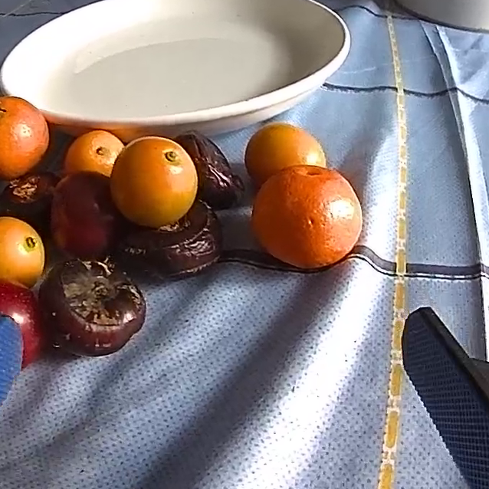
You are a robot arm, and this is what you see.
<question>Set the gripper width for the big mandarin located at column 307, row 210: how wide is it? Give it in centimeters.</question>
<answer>The big mandarin located at column 307, row 210: about 4.6 cm.</answer>
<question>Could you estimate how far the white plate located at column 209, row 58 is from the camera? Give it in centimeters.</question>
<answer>Close to 36.1 cm.</answer>
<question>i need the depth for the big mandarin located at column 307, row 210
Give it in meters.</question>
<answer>Maybe 0.185 m.</answer>
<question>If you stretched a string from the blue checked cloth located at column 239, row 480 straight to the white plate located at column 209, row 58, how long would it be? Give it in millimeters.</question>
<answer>Estimated: 301 mm.</answer>
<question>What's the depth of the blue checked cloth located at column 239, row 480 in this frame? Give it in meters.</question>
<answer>0.130 m or so.</answer>
